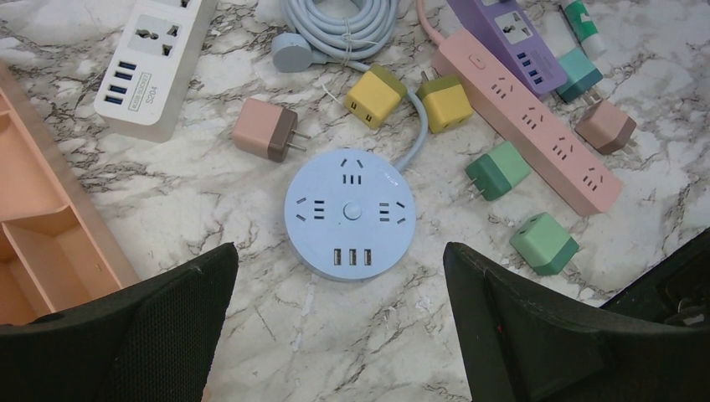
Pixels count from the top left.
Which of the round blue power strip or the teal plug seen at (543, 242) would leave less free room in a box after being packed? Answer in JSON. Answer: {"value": "the round blue power strip"}
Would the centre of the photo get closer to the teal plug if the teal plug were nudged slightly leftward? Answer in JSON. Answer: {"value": "yes"}
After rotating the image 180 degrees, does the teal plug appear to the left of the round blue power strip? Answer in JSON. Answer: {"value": "yes"}
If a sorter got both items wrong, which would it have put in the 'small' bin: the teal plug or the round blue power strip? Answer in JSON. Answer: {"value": "the round blue power strip"}
